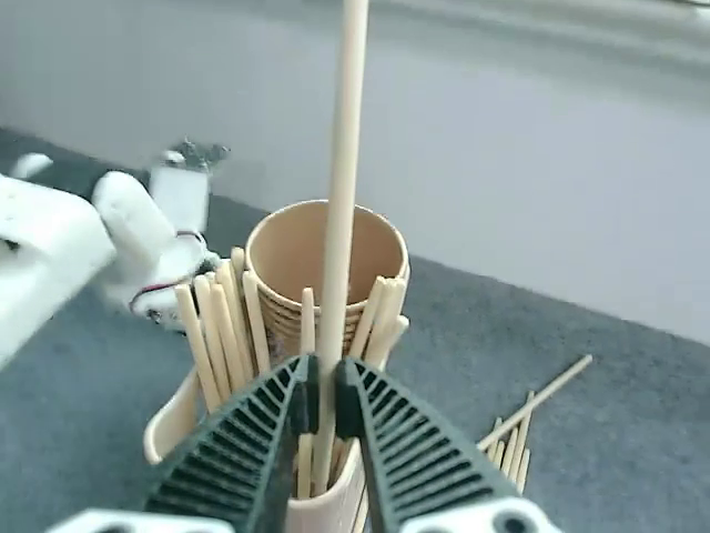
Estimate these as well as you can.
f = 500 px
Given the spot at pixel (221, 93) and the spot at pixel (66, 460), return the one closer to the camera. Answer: The spot at pixel (66, 460)
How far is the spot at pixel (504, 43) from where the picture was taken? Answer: About 39 cm
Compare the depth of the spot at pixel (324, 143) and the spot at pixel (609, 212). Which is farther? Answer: The spot at pixel (324, 143)
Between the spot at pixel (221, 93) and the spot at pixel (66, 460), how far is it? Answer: About 36 cm
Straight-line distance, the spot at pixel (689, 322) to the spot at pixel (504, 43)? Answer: About 30 cm
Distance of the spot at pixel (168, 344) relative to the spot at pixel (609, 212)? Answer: About 38 cm
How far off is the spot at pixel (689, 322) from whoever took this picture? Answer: About 46 cm
